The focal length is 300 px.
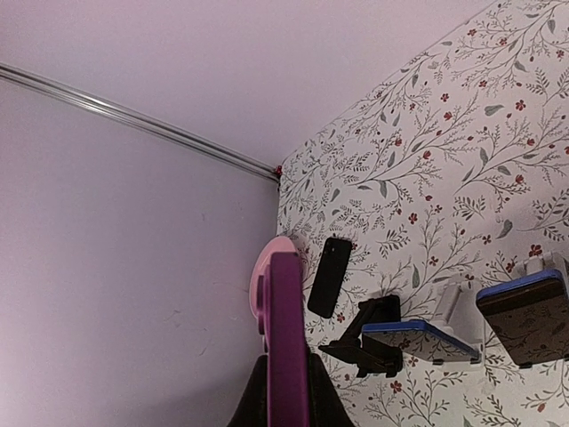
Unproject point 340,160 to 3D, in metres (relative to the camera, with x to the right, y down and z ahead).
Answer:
(0.118, -0.109, 0.636)

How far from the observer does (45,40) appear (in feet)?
1.551

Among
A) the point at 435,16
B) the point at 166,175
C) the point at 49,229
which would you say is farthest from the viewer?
the point at 166,175

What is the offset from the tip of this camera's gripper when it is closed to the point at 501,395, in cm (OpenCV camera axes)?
(23.9, 15.2, 14.0)

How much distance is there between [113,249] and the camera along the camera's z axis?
59.3 centimetres

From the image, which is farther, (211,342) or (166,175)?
(166,175)

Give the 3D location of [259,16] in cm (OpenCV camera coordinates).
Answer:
(-4.9, -35.9, 47.7)

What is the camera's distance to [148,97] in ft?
2.176

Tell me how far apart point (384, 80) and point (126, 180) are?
2.079 ft

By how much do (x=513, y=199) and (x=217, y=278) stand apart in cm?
63.9

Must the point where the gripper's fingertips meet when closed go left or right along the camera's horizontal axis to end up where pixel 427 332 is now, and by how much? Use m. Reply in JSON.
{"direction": "right", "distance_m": 0.114}

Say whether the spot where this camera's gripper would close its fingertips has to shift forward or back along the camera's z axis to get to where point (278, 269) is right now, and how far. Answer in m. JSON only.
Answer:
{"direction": "back", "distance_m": 0.023}

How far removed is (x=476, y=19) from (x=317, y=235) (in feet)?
1.760

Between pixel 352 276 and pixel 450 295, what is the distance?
21.4cm

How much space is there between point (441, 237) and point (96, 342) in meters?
0.663

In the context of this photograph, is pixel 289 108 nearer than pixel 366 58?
No

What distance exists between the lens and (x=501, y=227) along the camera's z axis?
306mm

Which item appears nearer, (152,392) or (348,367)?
(348,367)

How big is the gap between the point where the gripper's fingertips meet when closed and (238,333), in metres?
0.662

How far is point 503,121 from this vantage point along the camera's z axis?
0.331 meters

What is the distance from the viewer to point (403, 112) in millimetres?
512

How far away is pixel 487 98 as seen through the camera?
14.17 inches

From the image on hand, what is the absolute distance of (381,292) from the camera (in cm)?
43.9

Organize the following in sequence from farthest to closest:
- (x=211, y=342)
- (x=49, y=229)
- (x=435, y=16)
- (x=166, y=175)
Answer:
(x=166, y=175), (x=211, y=342), (x=49, y=229), (x=435, y=16)

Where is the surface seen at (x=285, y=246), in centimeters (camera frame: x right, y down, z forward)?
(0.0, 7.9, 67.6)

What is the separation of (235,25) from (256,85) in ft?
0.521

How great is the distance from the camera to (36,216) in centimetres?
50.4
